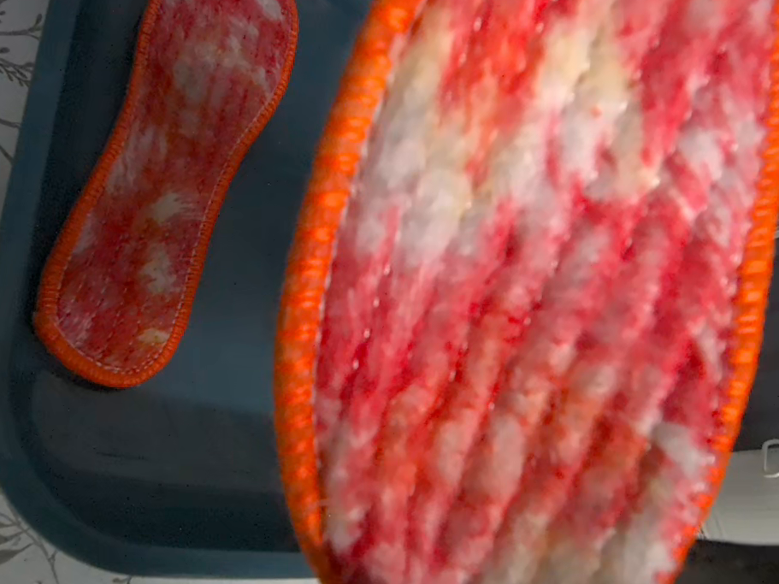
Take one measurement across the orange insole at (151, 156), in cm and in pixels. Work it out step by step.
True size ≈ 5.2 cm
Edges: (110, 140), (227, 186)
Apparent size = √((227 - 110)² + (186 - 140)²) = 126 px
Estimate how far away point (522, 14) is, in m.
0.082
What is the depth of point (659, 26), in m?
0.085
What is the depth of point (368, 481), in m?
0.088
